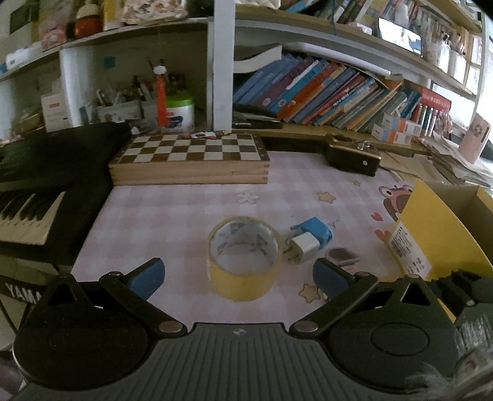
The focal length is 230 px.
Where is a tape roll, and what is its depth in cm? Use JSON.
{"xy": [243, 247], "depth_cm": 28.7}
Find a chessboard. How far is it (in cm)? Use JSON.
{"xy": [218, 158], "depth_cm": 37.7}
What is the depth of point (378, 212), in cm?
35.7
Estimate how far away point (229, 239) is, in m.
0.281
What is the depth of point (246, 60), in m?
0.430
